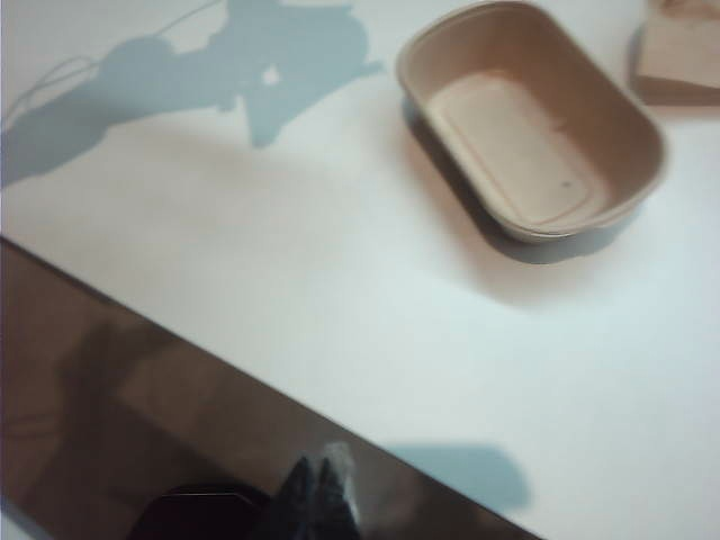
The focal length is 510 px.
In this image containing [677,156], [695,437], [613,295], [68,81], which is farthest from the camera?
[68,81]

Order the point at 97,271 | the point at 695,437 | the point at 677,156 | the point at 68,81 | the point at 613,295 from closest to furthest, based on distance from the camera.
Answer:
the point at 695,437, the point at 613,295, the point at 677,156, the point at 97,271, the point at 68,81

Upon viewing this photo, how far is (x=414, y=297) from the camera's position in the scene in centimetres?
32.8

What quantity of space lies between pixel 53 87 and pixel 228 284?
28.6 centimetres

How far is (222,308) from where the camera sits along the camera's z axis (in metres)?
0.346

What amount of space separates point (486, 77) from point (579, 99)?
3.03 inches

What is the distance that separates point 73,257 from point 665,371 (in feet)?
1.320

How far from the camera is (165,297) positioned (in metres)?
0.356

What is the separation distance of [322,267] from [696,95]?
28.8 centimetres

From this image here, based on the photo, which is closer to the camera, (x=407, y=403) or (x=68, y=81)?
(x=407, y=403)

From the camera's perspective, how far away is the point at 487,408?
29.3cm

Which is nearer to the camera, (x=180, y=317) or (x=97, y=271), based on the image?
(x=180, y=317)

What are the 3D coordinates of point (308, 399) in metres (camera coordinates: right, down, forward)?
(-0.035, 0.080, 0.311)

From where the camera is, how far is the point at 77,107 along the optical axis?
453 mm

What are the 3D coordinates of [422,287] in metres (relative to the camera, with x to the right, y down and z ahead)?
(0.036, 0.012, 0.331)

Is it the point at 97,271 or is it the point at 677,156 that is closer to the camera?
the point at 677,156

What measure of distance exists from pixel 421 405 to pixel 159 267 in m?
0.209

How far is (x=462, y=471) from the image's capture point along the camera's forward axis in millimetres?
281

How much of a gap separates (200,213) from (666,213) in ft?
1.049

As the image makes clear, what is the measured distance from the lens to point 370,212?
0.361 meters

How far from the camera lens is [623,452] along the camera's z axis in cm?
27.4

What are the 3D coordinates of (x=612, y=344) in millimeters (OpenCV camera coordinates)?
(143, 44, 298)

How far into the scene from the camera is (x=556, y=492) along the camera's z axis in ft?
0.888
